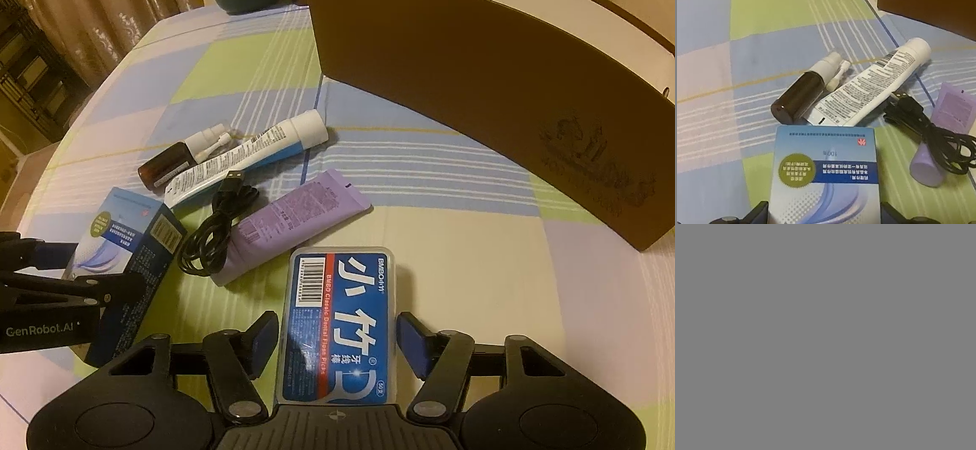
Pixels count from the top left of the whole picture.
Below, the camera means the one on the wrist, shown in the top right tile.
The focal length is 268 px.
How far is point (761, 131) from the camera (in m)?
0.21
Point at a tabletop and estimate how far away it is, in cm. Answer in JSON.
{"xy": [689, 87], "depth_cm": 23.4}
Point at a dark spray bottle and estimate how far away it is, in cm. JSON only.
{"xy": [803, 91], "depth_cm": 20.7}
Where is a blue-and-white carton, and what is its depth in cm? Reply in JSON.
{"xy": [825, 198], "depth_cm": 14.2}
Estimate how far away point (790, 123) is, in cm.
20.5
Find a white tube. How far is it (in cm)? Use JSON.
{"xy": [878, 80], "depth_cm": 22.7}
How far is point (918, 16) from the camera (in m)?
0.28
